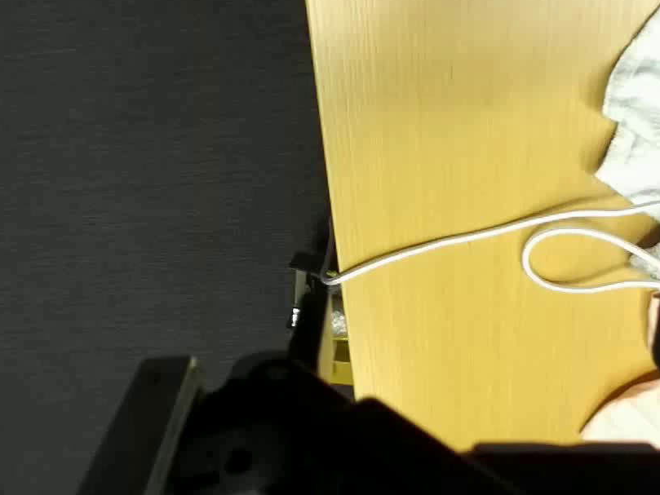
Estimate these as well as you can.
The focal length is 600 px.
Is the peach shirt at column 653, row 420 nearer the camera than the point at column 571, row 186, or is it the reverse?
point at column 571, row 186
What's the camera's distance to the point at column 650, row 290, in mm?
510
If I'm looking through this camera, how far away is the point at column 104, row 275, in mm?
1479
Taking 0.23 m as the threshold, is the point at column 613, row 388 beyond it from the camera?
yes
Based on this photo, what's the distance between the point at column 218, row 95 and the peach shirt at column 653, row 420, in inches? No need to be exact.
39
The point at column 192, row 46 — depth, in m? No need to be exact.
1.19
